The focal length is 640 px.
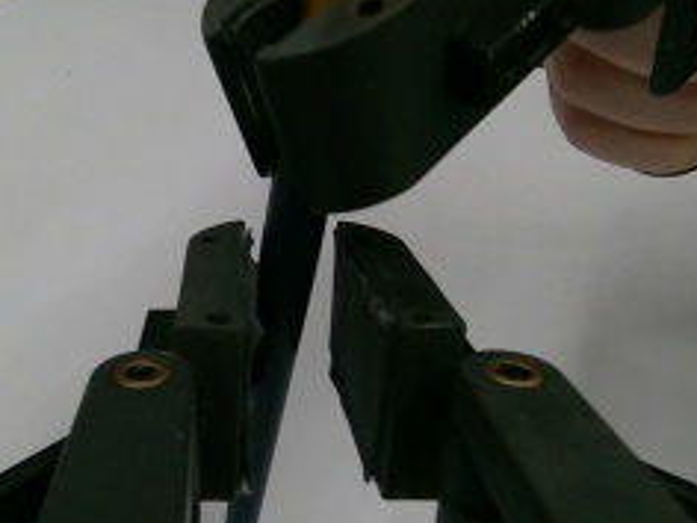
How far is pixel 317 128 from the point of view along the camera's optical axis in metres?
0.069

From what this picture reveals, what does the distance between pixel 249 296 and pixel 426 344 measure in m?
0.023

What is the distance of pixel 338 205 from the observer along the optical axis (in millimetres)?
75

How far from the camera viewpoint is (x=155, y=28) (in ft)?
1.370

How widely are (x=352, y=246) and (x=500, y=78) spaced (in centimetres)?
3.3

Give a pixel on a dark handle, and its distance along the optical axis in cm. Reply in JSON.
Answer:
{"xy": [282, 308], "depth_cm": 8.8}

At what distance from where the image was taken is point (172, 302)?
222 millimetres

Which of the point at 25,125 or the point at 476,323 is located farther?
the point at 25,125

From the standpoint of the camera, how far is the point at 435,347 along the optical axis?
8.0cm

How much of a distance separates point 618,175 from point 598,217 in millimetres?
50

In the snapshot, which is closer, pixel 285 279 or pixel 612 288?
pixel 285 279

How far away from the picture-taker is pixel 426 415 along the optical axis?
0.083 meters

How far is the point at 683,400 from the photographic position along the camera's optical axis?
0.776 ft

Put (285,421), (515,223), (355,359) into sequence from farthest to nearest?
(515,223), (285,421), (355,359)

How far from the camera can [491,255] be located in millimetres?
283

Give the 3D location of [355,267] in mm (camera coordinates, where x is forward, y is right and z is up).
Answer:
(93, 1, -1)

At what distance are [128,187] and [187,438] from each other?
231 mm

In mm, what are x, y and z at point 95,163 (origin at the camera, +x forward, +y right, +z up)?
(280, -115, 45)
